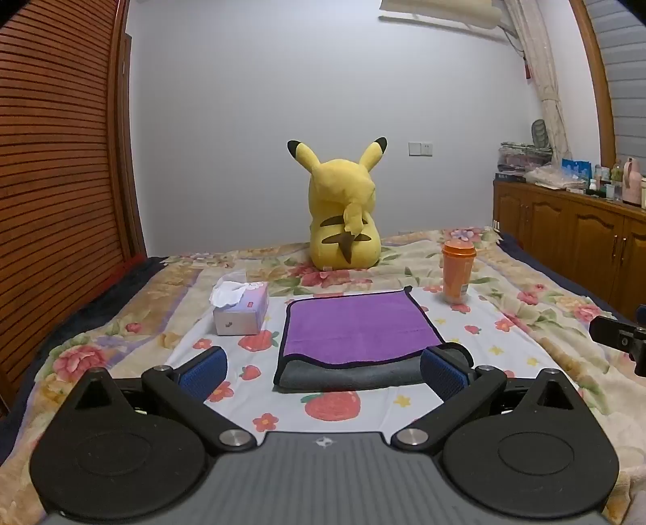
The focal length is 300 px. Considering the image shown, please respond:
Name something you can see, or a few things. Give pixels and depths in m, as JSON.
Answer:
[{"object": "cream curtain", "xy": [545, 80], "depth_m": 1.242}, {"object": "plain pale wall", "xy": [250, 121], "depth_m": 1.683}]

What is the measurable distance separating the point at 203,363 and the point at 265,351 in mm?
431

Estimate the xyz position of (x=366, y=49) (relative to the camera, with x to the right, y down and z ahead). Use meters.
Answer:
(0.258, -1.524, 1.544)

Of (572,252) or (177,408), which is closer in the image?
(177,408)

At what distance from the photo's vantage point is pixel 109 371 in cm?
43.0

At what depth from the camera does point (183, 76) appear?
1508 millimetres

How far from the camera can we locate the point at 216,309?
1.840 feet

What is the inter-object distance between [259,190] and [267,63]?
2.892ft

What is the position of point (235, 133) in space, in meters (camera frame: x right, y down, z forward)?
(-0.589, -0.939, 1.700)

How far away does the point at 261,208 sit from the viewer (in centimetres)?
188.7

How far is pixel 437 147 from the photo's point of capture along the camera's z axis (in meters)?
1.80

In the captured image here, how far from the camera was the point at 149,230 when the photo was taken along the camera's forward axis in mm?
1870

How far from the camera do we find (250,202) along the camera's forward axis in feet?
6.13

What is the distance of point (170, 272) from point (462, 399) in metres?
1.03

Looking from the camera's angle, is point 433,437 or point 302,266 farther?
point 302,266

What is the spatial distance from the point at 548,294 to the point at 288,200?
5.187 feet

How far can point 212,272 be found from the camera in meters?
0.98
